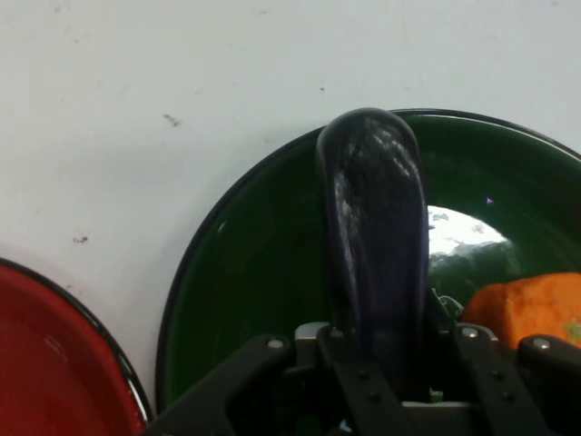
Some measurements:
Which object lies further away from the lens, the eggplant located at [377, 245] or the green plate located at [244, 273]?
The green plate.
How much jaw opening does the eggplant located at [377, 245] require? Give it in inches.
~1.1 inches.
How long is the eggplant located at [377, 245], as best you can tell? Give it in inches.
~3.1 inches.
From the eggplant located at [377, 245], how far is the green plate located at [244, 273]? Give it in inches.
~4.2 inches.
